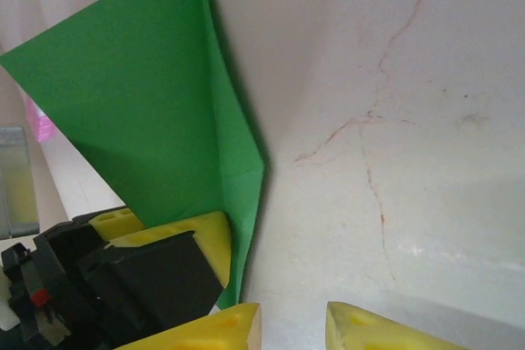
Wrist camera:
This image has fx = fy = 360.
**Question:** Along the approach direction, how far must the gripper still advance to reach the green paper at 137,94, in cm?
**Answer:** 9.1 cm

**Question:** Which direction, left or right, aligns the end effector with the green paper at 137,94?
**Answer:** left

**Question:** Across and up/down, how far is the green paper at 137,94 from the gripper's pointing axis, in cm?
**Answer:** 7.0 cm to the left, 4.0 cm up

